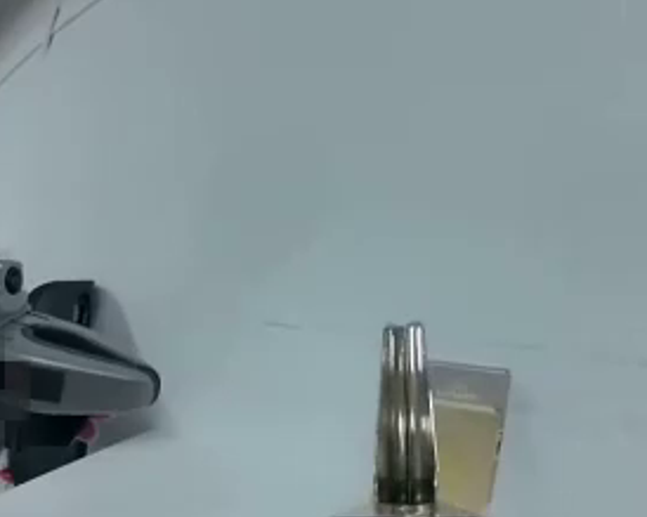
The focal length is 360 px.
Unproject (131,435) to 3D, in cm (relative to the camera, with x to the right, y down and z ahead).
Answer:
(-56.5, 46.1, 89.4)

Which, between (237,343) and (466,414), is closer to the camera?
(466,414)

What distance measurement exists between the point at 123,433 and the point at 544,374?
108.7 centimetres

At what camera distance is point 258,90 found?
764 mm

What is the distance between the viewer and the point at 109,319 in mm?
942

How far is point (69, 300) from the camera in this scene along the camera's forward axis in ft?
3.01

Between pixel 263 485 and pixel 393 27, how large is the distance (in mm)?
919

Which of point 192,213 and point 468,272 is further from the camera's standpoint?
point 192,213

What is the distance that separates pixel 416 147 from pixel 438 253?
0.619ft

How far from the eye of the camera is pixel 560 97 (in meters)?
0.52

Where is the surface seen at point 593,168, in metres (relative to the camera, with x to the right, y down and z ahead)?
(0.414, -0.168, 0.482)

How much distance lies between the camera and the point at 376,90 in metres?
0.66

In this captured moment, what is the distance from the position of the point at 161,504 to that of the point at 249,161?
2.247 ft

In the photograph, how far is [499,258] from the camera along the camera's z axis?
53.3 cm

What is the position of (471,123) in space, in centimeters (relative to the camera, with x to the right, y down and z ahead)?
(23.6, -23.6, 57.6)

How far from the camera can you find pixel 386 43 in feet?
2.16

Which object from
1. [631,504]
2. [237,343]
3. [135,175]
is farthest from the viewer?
[135,175]

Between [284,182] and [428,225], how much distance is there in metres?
0.29

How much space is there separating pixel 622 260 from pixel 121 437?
4.155ft

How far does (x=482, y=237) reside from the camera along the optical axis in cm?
54.9

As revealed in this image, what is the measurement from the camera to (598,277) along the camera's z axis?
1.507ft

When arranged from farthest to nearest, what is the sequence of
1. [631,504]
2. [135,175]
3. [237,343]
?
[135,175]
[237,343]
[631,504]

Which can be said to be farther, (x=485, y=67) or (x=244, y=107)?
(x=244, y=107)
